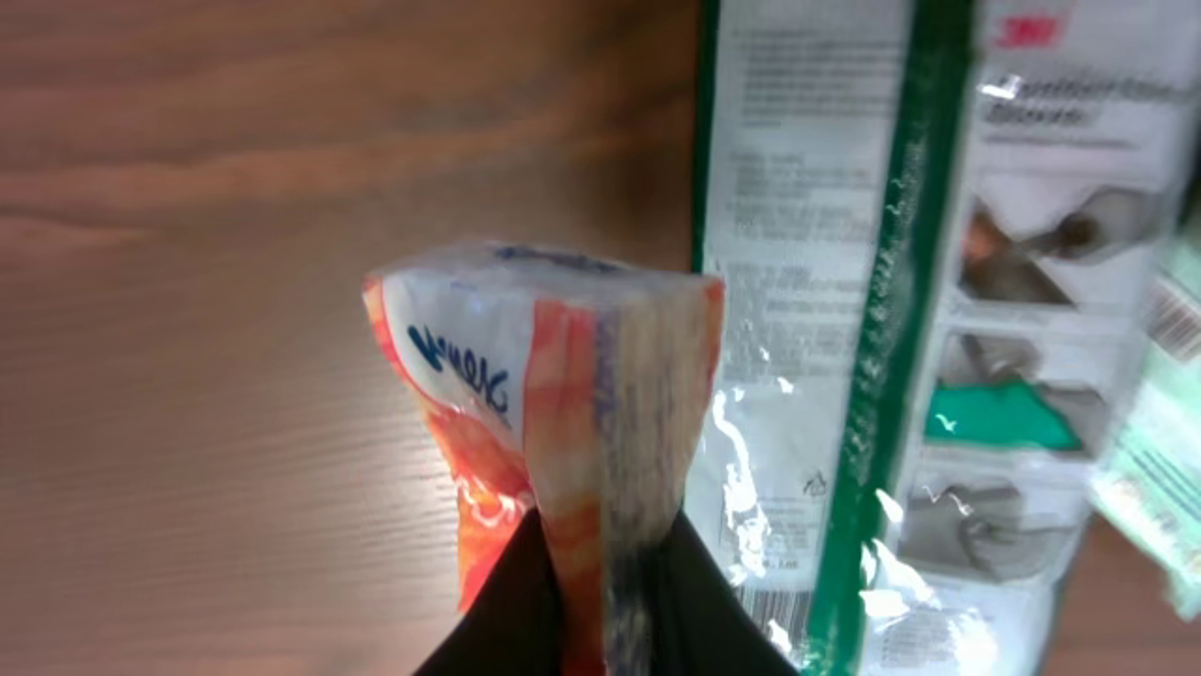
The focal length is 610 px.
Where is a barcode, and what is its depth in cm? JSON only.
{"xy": [1173, 329], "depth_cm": 18.3}
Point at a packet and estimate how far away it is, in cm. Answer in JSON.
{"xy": [944, 141], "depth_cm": 17.2}
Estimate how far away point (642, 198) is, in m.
0.197
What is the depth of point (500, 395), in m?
0.083
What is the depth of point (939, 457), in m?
0.197
